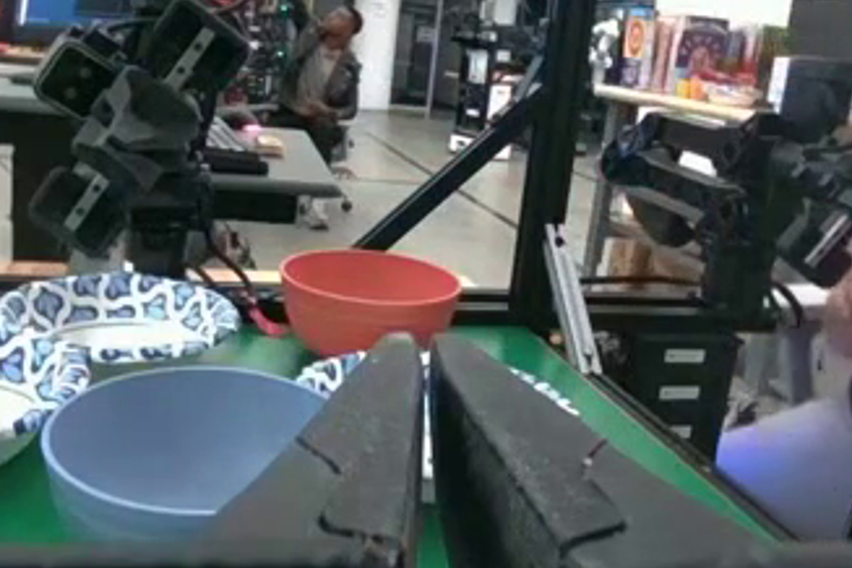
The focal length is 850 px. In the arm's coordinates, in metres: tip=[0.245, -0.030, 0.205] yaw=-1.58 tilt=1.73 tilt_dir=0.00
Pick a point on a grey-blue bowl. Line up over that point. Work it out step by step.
Grey-blue bowl: at (165, 439)
Spot straight below the gripper: below the picture
Gap right in the picture ≈ -0.098 m
Gap up in the picture ≈ 0.340 m
Picture right, in the arm's axes = (cos(yaw), sin(yaw)) = (cos(-1.58), sin(-1.58)) = (-0.009, -1.000)
Picture up, in the arm's axes = (-sin(yaw), cos(yaw)) = (1.000, -0.009)
Move = gap right × picture right + gap up × picture up = -0.098 × (-0.009, -1.000) + 0.340 × (1.000, -0.009) = (0.341, 0.095) m
New position = tip + move = (0.245, -0.030) + (0.341, 0.095) = (0.586, 0.065) m
Distance to move = √(0.341² + 0.095²) = 0.354 m
Lined up before the move (within 0.02 m)? 0.354 ≥ 0.02, so no
